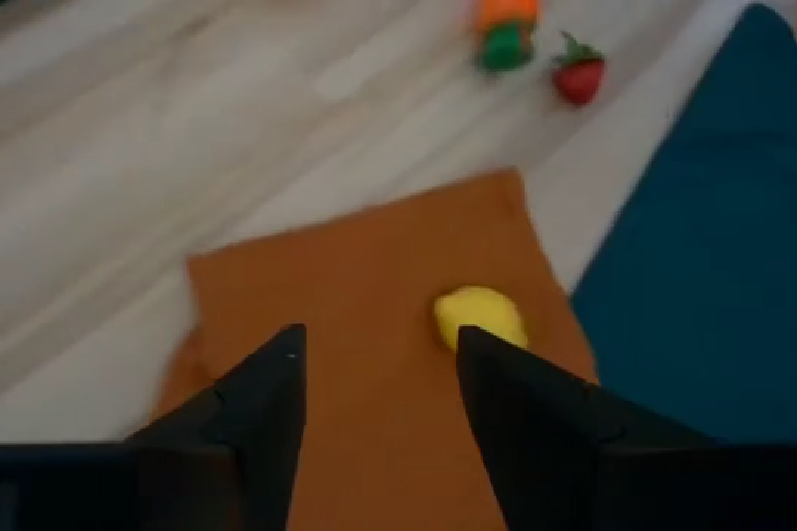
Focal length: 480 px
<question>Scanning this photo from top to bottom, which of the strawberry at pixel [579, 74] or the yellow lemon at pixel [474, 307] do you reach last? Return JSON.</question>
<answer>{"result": "the yellow lemon"}</answer>
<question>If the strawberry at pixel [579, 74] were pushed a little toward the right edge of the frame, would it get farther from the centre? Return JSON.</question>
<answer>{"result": "yes"}</answer>
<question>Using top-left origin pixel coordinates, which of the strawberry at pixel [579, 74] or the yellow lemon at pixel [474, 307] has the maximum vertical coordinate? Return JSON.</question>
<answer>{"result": "the yellow lemon"}</answer>
